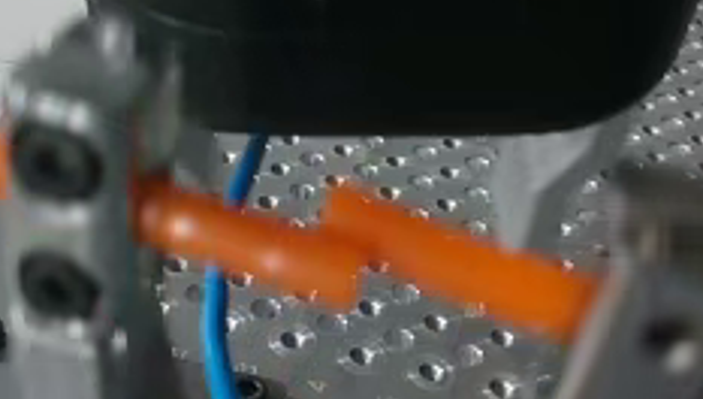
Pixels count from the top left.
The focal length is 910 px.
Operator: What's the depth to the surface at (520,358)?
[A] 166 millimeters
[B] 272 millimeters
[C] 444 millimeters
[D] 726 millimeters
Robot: [B] 272 millimeters
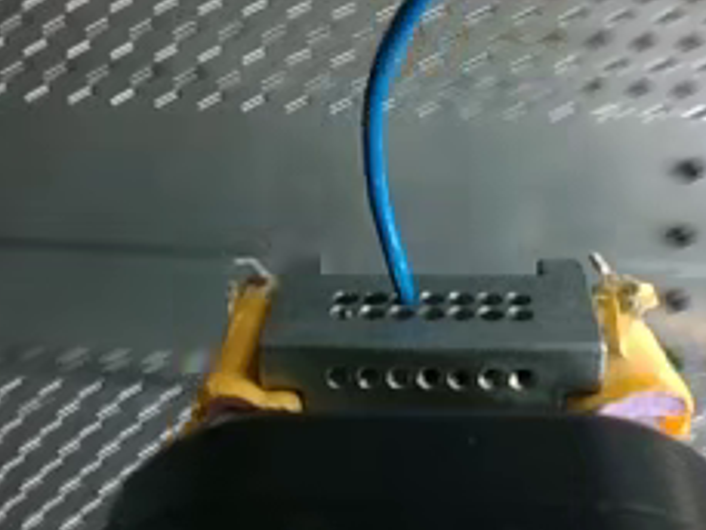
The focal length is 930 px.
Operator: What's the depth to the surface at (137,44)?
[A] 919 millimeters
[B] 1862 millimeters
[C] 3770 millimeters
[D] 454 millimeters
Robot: [D] 454 millimeters
